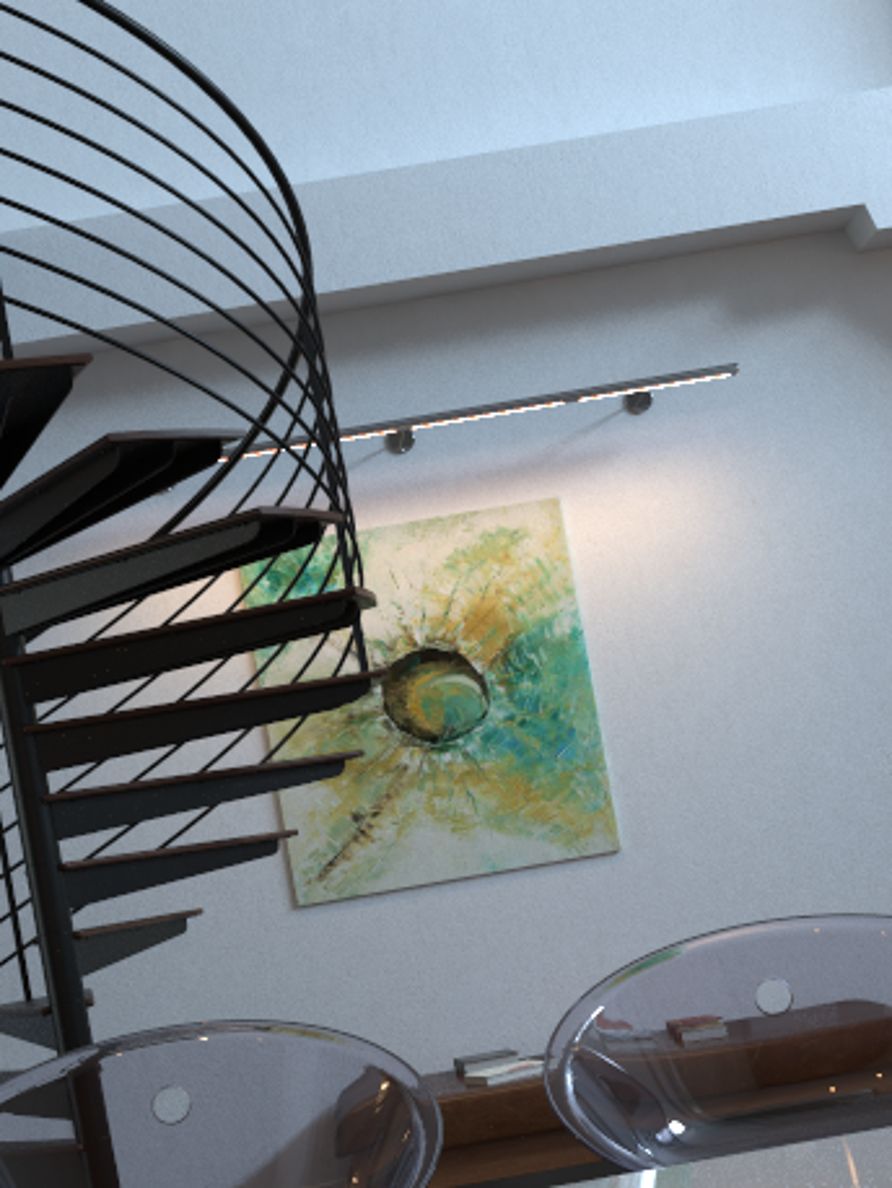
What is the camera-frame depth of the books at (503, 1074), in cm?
698.6
